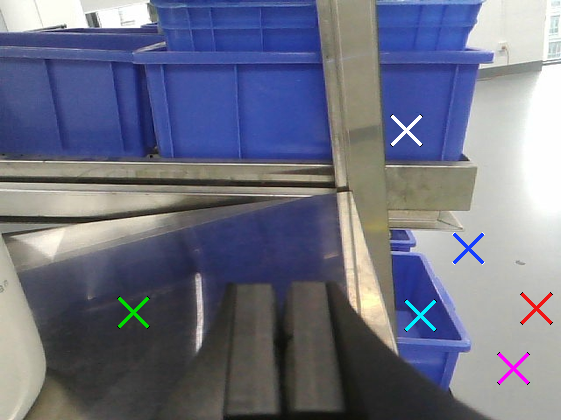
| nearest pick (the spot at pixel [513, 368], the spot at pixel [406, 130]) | spot at pixel [406, 130] |
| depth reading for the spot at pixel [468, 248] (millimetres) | 1775 |
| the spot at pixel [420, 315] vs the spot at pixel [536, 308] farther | spot at pixel [536, 308] |
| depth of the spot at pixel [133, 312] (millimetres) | 371 |
